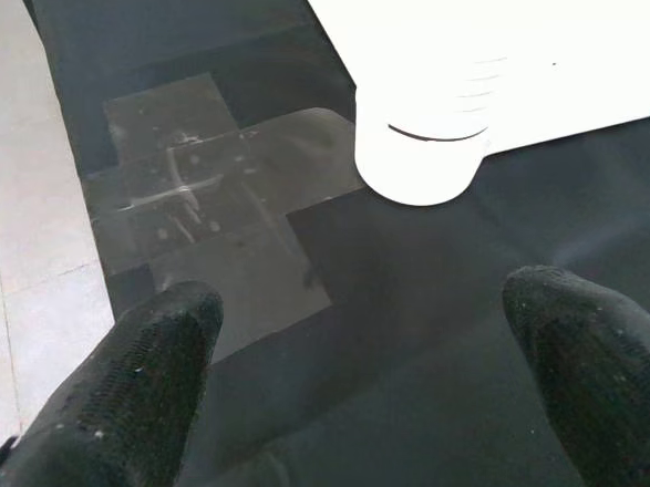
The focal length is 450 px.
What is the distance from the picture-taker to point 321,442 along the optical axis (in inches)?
6.50

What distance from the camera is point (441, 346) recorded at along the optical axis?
7.27 inches

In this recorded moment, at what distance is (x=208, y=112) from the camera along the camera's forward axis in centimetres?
25.1

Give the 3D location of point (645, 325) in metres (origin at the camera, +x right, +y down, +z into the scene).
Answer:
(0.049, 0.013, 0.067)

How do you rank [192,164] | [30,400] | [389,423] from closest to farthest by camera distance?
[389,423] < [192,164] < [30,400]

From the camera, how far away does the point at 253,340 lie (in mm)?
185

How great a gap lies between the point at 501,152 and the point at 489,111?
5.8 centimetres

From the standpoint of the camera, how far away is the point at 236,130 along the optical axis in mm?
244

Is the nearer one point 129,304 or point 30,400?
point 129,304

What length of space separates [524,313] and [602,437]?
0.027 metres

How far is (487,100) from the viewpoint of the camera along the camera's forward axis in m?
0.173

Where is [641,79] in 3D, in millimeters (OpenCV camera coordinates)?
(160, -83, 221)

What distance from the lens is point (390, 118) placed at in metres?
0.187

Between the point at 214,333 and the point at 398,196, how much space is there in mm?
141

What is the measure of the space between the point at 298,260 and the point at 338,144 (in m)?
0.073

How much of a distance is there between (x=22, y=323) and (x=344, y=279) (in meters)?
0.922

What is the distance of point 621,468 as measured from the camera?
6.3cm

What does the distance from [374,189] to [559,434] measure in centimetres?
16.0

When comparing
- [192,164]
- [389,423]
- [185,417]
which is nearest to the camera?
[185,417]

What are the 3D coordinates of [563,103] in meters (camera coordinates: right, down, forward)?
(0.118, -0.070, 0.219)

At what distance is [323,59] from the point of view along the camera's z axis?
0.277 m

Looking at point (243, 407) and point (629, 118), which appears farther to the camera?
point (629, 118)

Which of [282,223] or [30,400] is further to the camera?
[30,400]
